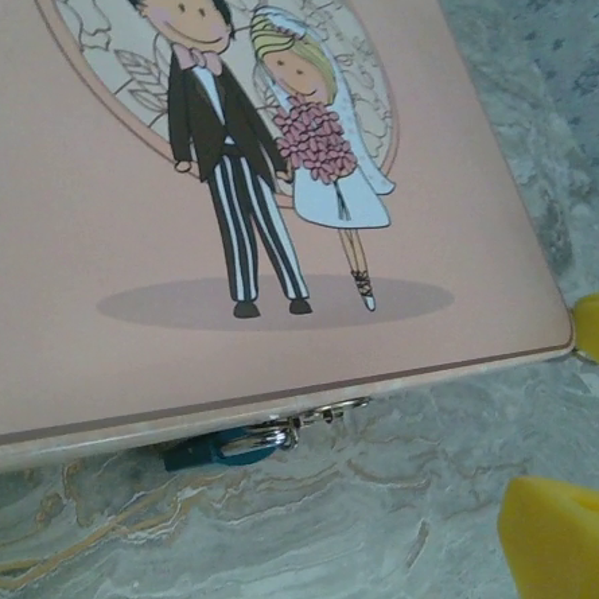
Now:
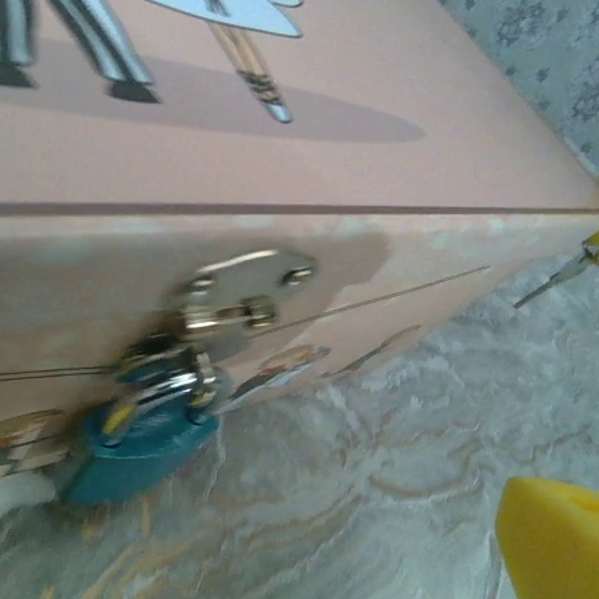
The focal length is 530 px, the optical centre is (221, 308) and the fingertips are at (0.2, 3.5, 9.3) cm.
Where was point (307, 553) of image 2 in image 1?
[294, 500]
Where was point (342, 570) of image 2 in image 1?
[314, 516]
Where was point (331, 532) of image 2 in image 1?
[313, 490]
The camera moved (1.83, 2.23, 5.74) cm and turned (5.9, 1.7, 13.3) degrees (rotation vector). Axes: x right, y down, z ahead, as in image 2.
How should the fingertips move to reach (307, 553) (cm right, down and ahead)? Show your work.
In image 1: (294, 500)
Lens distortion: small
Without the rotation = (294, 500) rotated by (-5.9, -1.7, -13.3) degrees = (331, 541)
Shift in x = 331 - 307 = 24 px
Pixels from centre = 331 - 221 = 110 px
Depth = (focal length × move right - pixels from centre × move ahead) / shift = (530 × 1.83 - 110 × 5.74) / 24 = (969.9 - 631.4) / 24 = 338.5 / 24 = 14.1 cm
Right of the camera = (x - centre x) × depth / focal length = (307 - 221) × 14.1 / 530 = 2.3 cm
Down from the camera = (y - centre y) × depth / focal length = (553 - 308) × 14.1 / 530 = 6.5 cm
From the fingertips = (right, down, depth) - fingertips = (2.3, 6.5, 14.1) - (0.2, 3.5, 9.3) = (2.1, 3.0, 4.8) cm
Is that point where the fingertips would close? no
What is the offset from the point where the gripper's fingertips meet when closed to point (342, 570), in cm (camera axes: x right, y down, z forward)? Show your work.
In image 1: (314, 516)
Lens distortion: small
Without the rotation = (314, 516) rotated by (-5.9, -1.7, -13.3) degrees = (355, 553)
Shift in y = 553 - 570 = -17 px
Pixels from centre = 553 - 308 = 245 px
Depth = (focal length × move down - pixels from centre × move ahead) / shift = (530 × 2.23 - 245 × 5.74) / (-17) = (1181.9 - 1406.3) / (-17) = -224.4 / (-17) = 13.2 cm
Right of the camera = (x - centre x) × depth / focal length = (342 - 221) × 13.2 / 530 = 3.0 cm
Down from the camera = (y - centre y) × depth / focal length = (570 - 308) × 13.2 / 530 = 6.5 cm
From the fingertips = (right, down, depth) - fingertips = (3.0, 6.5, 13.2) - (0.2, 3.5, 9.3) = (2.8, 3.0, 3.9) cm
Is that point where the fingertips would close? no
